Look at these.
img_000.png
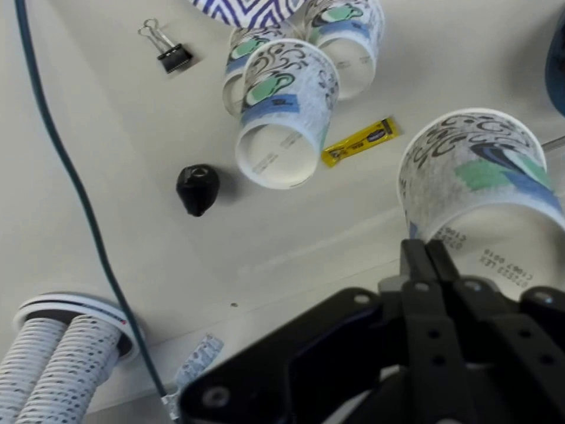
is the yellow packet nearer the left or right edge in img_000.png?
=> right
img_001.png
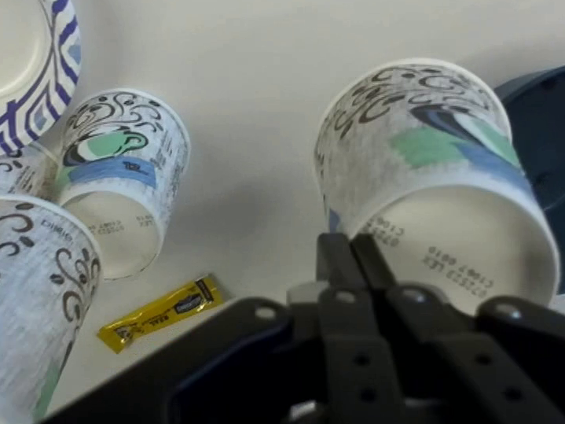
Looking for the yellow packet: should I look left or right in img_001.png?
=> left
